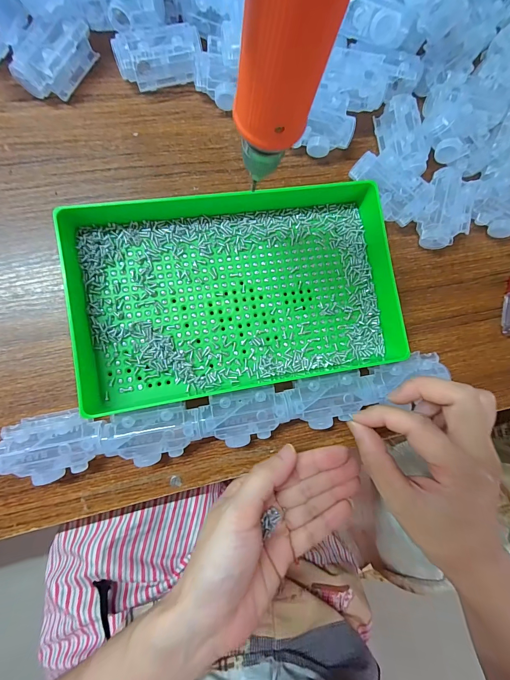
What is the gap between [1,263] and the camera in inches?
9.26

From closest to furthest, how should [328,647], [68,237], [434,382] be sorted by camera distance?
[434,382] → [68,237] → [328,647]

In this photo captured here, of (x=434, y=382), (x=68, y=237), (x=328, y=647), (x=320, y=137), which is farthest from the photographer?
(x=328, y=647)

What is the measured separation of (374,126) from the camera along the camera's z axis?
28.0 cm

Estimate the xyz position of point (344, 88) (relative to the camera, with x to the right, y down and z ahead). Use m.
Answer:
(0.075, -0.210, 0.251)

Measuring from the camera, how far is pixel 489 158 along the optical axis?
27.8 centimetres

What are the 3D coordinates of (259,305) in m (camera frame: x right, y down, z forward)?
(0.004, -0.029, 0.251)

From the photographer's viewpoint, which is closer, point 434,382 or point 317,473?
point 434,382

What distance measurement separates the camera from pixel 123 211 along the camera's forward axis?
0.759 ft

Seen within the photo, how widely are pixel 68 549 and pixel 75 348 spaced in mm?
228

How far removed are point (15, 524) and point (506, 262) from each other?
1.590 feet

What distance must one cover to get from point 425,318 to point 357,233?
10.4 centimetres

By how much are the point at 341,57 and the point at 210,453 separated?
1.133 feet

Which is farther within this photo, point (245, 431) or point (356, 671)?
point (356, 671)

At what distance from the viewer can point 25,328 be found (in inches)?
9.24

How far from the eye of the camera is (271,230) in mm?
256

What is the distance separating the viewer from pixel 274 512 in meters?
0.220

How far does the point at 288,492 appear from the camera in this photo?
22.7cm

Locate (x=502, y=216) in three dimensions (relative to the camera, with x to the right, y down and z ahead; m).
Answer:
(0.230, -0.115, 0.279)

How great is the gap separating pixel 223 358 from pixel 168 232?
4.36 inches

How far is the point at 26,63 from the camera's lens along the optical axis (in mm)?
225

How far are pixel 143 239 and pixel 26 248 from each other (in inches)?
3.66

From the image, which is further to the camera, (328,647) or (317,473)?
(328,647)
